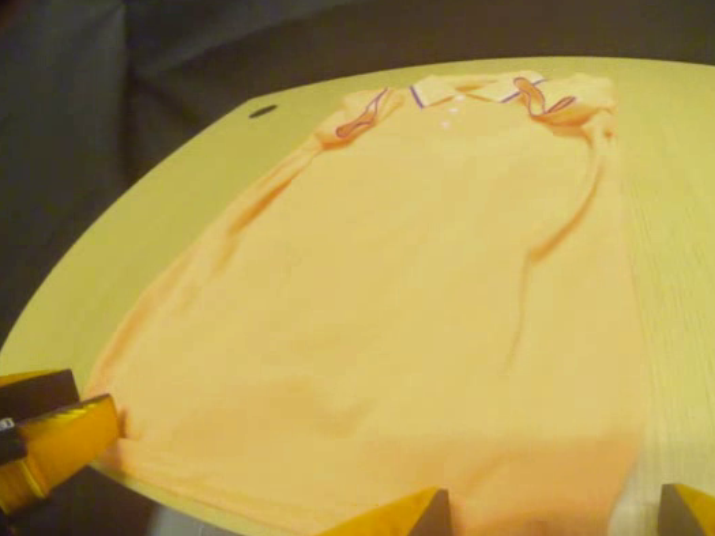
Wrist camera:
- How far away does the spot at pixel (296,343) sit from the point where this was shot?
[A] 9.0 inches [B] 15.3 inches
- [A] 9.0 inches
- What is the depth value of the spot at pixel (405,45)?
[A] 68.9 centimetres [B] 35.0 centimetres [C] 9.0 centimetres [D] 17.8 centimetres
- [A] 68.9 centimetres
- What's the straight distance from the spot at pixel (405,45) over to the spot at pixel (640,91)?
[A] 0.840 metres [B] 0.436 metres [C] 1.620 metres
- [B] 0.436 metres
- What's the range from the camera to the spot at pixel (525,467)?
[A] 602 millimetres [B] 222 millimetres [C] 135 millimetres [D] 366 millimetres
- [C] 135 millimetres
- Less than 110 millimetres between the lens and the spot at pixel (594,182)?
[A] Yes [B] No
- [B] No
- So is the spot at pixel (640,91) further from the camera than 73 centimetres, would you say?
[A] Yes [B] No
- [B] No
